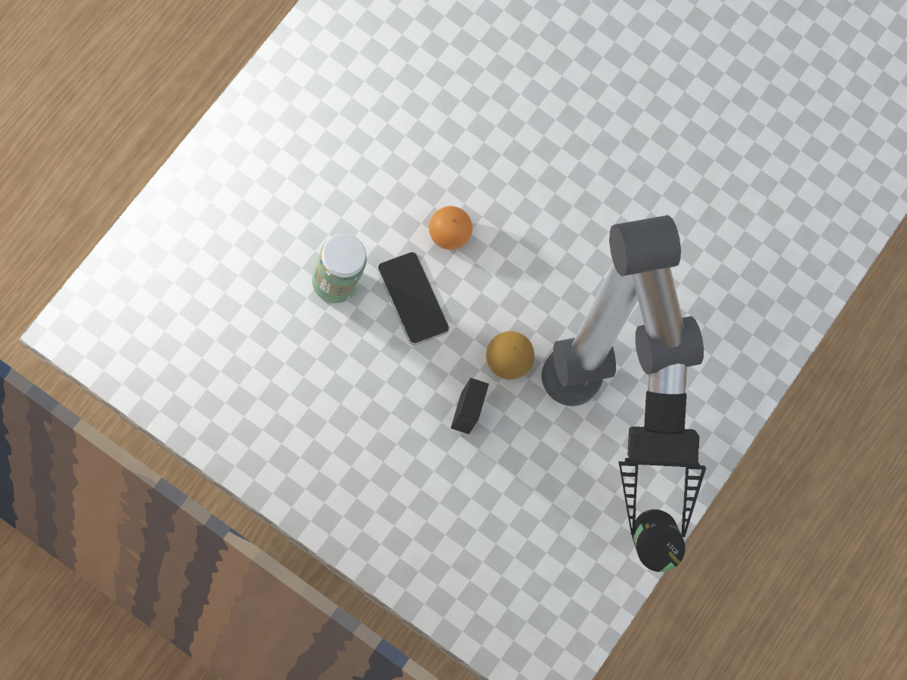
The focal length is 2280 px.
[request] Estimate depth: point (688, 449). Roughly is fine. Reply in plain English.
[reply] The camera sees point (688, 449) at a depth of 11 ft.
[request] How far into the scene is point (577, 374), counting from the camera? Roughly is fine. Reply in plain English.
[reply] Point (577, 374) has a depth from the camera of 12 ft.
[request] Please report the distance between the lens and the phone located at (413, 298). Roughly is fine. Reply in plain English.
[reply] The range from the camera to the phone located at (413, 298) is 12 ft.
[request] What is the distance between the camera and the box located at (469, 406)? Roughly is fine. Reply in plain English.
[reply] From the lens, the box located at (469, 406) is about 12 ft away.
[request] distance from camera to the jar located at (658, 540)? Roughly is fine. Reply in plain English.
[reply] Measured from the camera, the jar located at (658, 540) is 11 ft away.
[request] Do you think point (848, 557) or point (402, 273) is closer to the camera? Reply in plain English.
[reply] Between point (848, 557) and point (402, 273), the one closer to the camera is point (402, 273).
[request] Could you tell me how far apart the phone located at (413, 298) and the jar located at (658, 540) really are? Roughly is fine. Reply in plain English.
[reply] Taking depth into account, the phone located at (413, 298) and the jar located at (658, 540) are 2 ft apart.
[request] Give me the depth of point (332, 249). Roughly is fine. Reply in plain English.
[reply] Point (332, 249) has a depth from the camera of 12 ft.
